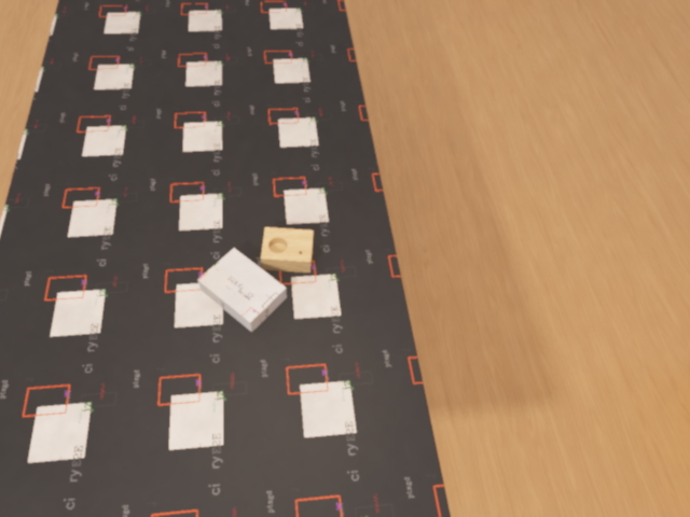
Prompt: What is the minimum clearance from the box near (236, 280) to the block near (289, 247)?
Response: Around 1.2 cm

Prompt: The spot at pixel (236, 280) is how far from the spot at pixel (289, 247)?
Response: Around 9.7 cm

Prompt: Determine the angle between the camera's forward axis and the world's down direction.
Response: Around 33 deg

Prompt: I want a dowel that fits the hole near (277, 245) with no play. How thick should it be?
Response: Around 2.9 cm

